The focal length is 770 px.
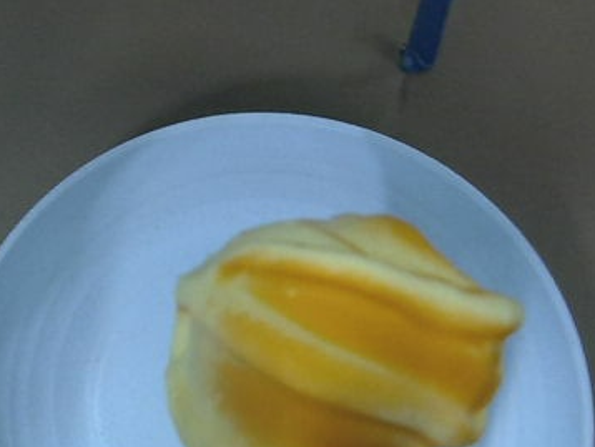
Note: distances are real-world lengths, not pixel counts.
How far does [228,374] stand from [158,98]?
135mm

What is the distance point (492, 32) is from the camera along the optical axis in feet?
0.823

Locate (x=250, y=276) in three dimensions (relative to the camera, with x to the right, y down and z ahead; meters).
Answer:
(-0.009, 0.010, 0.141)

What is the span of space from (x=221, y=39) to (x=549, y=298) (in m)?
0.131

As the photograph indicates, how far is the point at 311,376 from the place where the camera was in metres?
0.134

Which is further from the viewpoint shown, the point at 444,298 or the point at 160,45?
the point at 160,45

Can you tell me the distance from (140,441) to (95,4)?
148 mm

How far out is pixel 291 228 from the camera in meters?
0.150

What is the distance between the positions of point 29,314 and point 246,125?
0.095 meters

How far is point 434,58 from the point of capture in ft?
0.825

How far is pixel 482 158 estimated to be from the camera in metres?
0.255

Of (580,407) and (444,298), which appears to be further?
(580,407)

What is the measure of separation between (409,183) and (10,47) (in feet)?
0.450

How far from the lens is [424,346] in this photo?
138mm

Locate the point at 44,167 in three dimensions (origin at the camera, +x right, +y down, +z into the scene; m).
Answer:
(-0.085, -0.019, 0.252)

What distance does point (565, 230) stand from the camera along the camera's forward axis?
0.259 meters

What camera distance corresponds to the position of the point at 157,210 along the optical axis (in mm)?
248

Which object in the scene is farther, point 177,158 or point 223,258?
point 177,158

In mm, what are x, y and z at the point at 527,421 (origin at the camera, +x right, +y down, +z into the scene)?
(74, 64, 253)

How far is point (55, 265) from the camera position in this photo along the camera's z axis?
244mm
